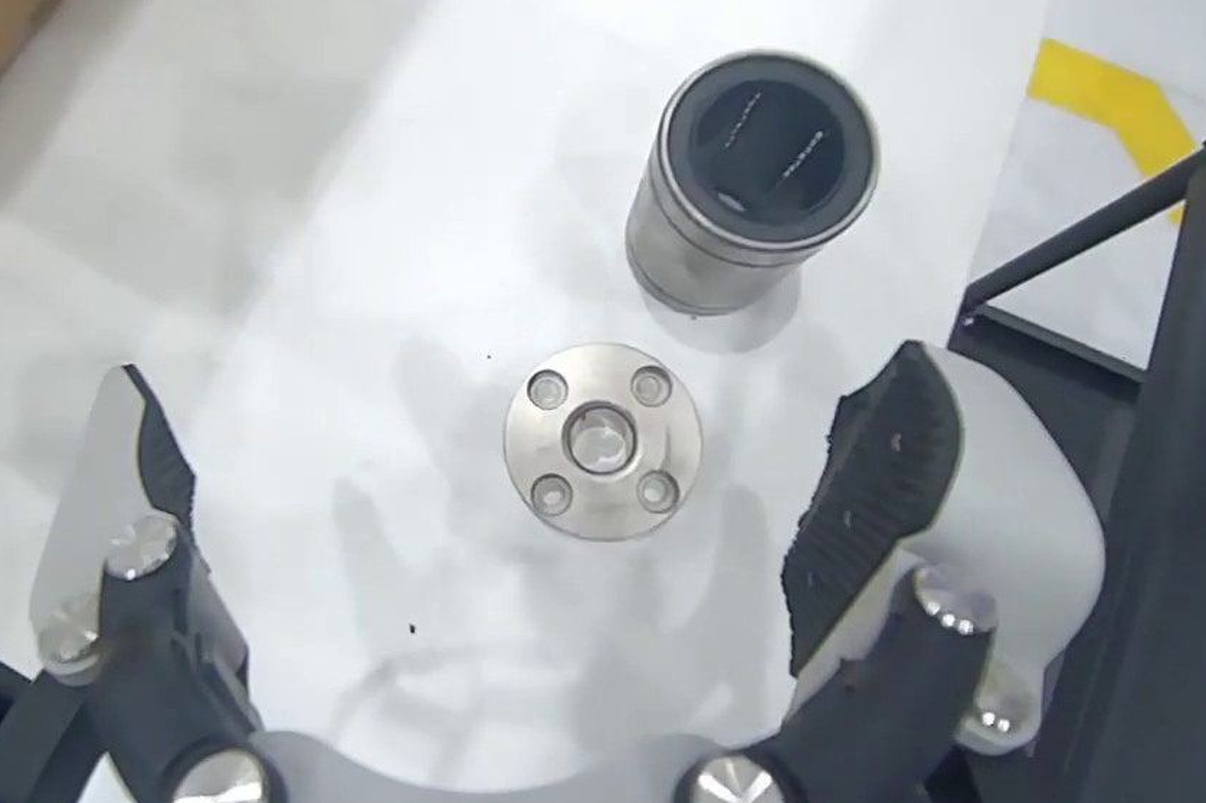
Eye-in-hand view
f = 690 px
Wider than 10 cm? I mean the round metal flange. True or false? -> False.
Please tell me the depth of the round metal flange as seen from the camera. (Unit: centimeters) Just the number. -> 21.2
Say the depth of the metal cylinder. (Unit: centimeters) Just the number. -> 18.5
